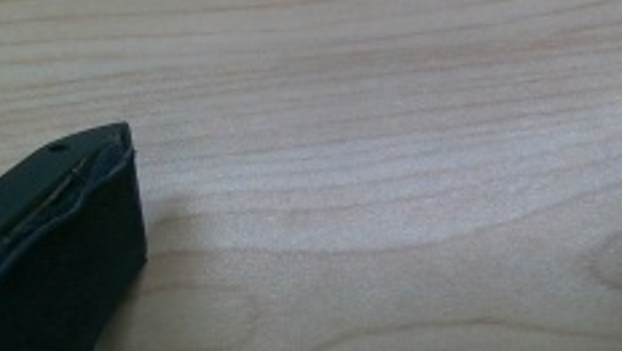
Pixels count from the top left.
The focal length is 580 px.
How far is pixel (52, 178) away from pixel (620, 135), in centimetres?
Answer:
9.5cm
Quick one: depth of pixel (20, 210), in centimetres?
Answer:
6.7cm
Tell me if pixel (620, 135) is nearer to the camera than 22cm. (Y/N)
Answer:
Y
